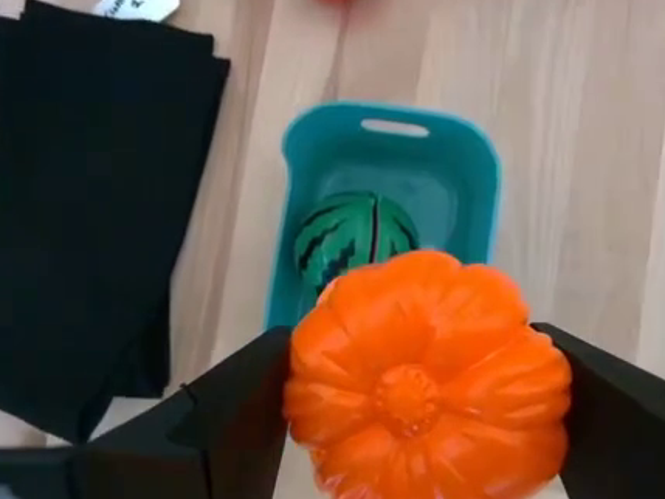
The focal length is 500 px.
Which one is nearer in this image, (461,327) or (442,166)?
(461,327)

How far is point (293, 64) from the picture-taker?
295mm

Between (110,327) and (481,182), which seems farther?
(110,327)

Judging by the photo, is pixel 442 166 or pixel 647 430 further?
pixel 442 166

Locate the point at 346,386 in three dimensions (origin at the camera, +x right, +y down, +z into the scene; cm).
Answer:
(0.2, 2.2, 8.0)

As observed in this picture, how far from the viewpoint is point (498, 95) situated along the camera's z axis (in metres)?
0.278

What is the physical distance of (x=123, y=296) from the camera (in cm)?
27.4

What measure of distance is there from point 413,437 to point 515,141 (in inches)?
9.29

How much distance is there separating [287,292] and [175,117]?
11.9 cm

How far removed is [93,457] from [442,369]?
0.052m

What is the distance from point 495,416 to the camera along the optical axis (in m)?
0.074

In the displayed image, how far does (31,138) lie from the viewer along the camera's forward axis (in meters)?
0.290

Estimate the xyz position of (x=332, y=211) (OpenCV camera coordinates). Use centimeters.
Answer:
(0.0, -1.7, 23.2)

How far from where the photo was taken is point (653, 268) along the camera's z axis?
26.0cm

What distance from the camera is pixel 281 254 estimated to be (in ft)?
0.832

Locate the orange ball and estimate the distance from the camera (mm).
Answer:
(428, 389), 77 mm

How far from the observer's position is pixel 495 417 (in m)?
0.074

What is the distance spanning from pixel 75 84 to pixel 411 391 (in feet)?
0.934
